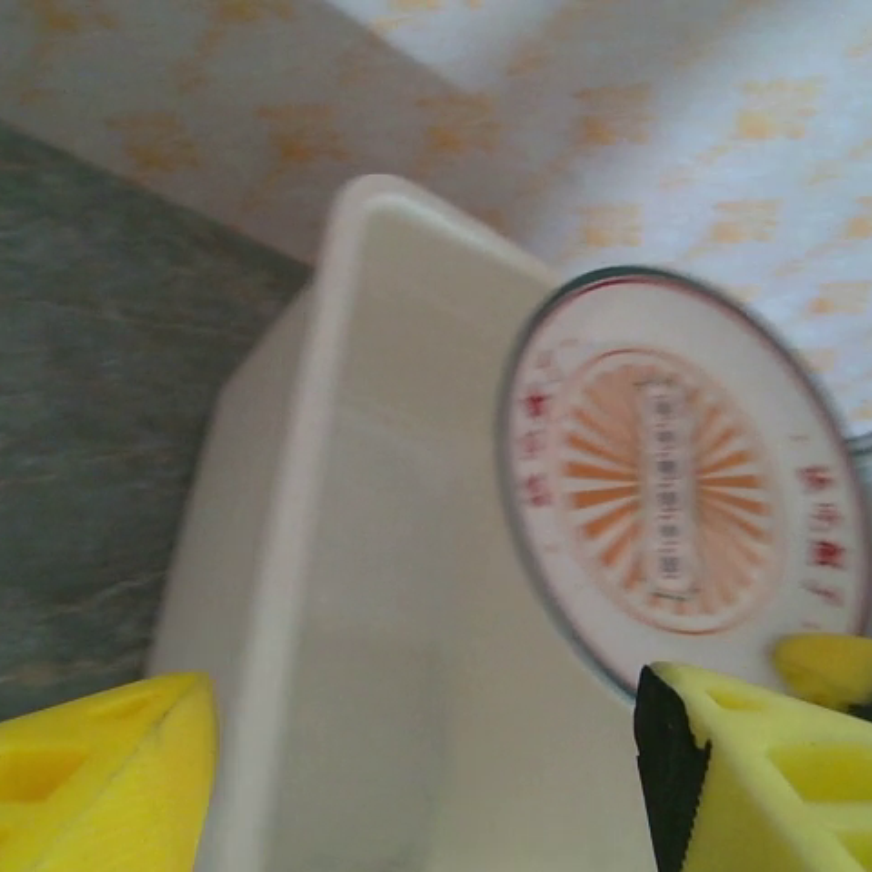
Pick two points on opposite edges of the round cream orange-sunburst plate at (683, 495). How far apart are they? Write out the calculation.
Real size ≈ 16.3 cm
Opposite edges: (579, 278), (770, 682)
Apparent size = sqrt((770 - 579)^2 + (682 - 278)^2) = 447 px
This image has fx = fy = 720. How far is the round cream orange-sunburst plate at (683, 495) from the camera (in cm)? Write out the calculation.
Depth = focal length * real size / apparent size = 720 * 16.3 / 447 = 26.3 cm
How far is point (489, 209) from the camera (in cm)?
49.6
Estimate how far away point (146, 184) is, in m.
0.472
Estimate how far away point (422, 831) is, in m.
0.422
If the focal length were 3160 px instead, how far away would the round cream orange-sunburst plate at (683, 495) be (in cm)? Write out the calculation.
Depth = focal length * real size / apparent size = 3160 * 16.3 / 447 = 115.2 cm
